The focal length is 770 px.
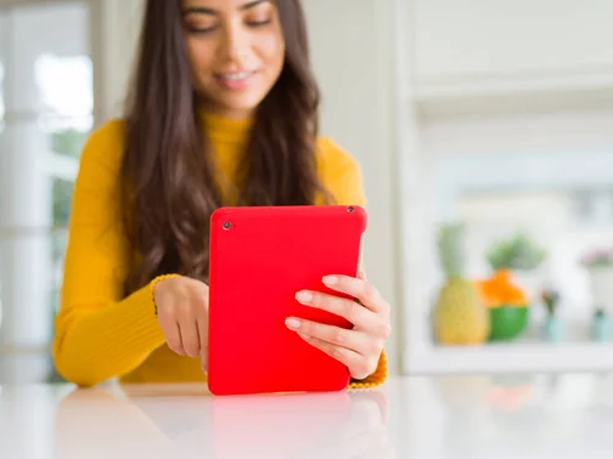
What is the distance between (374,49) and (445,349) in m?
0.97

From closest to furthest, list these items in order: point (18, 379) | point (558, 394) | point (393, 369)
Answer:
point (558, 394)
point (393, 369)
point (18, 379)

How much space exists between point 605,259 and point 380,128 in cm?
90

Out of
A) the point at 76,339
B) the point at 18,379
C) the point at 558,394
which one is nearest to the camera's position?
the point at 558,394

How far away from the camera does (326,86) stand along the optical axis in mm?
2446

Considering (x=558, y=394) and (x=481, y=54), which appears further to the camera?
(x=481, y=54)

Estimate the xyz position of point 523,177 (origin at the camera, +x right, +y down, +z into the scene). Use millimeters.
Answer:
(797, -190, 2819)

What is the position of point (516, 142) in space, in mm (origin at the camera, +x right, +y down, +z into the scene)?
(756, -313, 2767)

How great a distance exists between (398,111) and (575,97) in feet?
2.04

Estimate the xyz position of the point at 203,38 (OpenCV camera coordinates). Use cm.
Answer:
(-19, -35, 143)

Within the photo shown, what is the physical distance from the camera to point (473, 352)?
2303 mm

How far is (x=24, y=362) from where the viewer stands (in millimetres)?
2850

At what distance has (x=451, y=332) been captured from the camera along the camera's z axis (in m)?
2.39

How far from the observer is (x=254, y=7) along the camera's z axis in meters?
1.39

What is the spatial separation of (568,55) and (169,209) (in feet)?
5.04

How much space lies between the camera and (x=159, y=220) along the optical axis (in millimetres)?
1375

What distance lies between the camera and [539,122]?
2.74m

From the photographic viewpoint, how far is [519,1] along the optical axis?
241cm

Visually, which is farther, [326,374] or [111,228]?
[111,228]

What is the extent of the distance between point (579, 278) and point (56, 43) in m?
2.10

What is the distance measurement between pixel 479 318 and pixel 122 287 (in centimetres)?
137

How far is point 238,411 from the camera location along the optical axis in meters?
0.75

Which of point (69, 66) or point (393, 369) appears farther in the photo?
point (69, 66)
